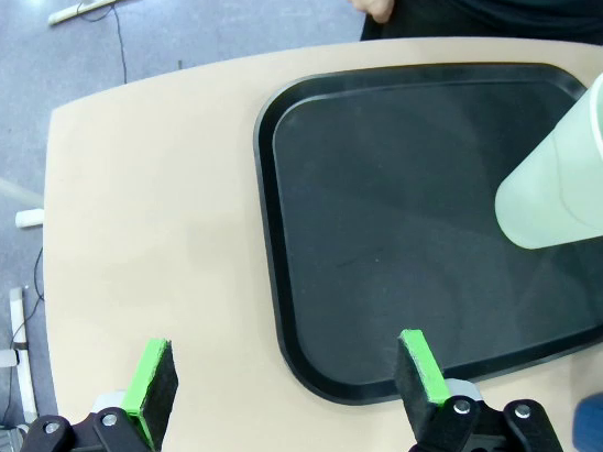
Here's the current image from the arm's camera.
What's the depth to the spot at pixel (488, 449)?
about 87 millimeters

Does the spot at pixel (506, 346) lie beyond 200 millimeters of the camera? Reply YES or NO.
YES

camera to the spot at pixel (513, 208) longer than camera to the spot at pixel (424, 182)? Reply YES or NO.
NO

